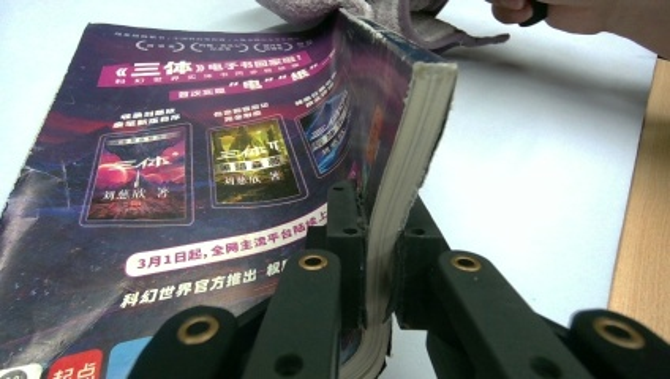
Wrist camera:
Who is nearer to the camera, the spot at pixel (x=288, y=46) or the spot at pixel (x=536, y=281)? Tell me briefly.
The spot at pixel (x=536, y=281).
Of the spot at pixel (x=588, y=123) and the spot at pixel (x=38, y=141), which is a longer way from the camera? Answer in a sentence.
The spot at pixel (x=588, y=123) lies farther out.
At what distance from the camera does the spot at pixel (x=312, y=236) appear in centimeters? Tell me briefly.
9.1cm, roughly.
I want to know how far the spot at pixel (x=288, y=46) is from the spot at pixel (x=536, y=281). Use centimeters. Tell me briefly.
About 21.6cm.
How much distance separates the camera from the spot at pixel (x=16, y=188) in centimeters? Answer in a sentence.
I'd say 13.1cm.
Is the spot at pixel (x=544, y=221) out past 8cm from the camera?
Yes
